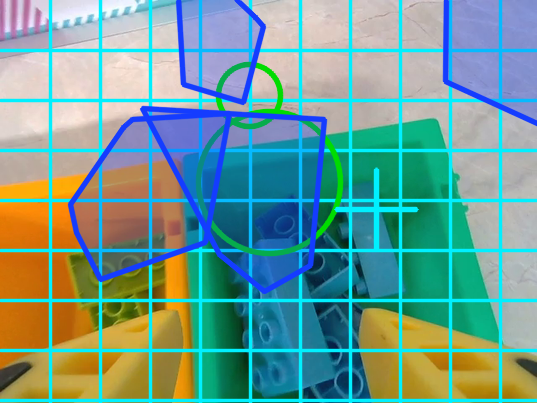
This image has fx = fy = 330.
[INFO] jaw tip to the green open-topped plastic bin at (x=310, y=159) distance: 8.6 centimeters
